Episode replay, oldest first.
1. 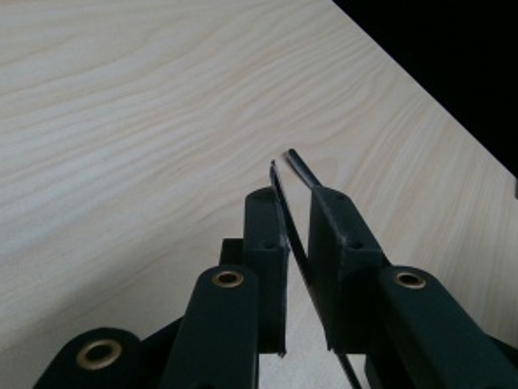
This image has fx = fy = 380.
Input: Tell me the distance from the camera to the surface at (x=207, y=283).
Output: 6.8 centimetres
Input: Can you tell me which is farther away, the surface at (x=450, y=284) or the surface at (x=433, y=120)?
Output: the surface at (x=433, y=120)
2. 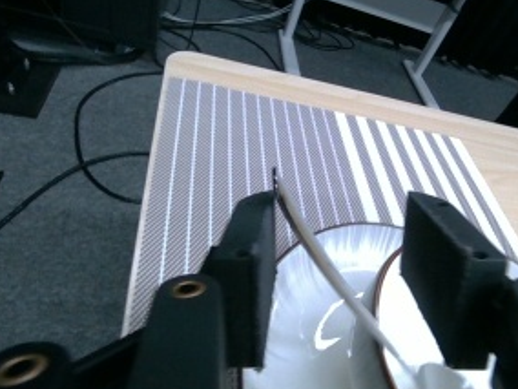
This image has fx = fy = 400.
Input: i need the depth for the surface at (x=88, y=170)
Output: 111.7 centimetres
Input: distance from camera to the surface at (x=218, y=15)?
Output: 193.7 centimetres
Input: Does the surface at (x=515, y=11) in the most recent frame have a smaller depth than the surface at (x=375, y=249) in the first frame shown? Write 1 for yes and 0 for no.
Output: 0
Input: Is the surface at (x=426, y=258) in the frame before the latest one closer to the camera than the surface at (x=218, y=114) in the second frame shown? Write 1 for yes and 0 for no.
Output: 1
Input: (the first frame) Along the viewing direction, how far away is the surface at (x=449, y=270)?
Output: 23.7 centimetres
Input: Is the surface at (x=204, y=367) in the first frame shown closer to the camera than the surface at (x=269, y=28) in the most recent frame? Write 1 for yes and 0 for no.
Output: 1
